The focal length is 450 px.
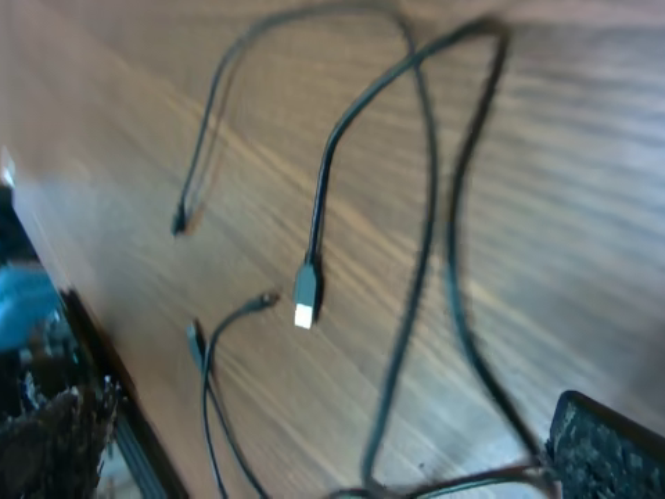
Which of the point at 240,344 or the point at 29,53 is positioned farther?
the point at 29,53

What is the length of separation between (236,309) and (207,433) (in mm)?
140

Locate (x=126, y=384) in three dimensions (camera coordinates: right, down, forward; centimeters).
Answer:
(-25.7, 16.9, 56.3)

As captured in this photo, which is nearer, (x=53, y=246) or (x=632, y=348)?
(x=632, y=348)

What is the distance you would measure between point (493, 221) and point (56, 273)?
0.785 m

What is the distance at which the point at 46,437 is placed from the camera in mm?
73

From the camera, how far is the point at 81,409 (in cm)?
8.2

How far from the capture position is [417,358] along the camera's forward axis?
240 millimetres

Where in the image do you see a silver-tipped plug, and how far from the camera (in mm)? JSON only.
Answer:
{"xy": [305, 297], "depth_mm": 287}

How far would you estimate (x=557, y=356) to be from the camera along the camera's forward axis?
188mm

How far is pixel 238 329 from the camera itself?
36.5 centimetres

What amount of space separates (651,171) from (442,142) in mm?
88

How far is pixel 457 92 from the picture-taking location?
0.209 meters

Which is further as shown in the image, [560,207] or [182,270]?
[182,270]

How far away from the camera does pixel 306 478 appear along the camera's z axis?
12.59 inches

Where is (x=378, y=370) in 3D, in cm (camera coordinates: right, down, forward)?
(2.7, 7.0, 26.1)

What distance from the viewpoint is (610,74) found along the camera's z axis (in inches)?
6.48

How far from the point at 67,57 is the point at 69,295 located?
34.5 centimetres
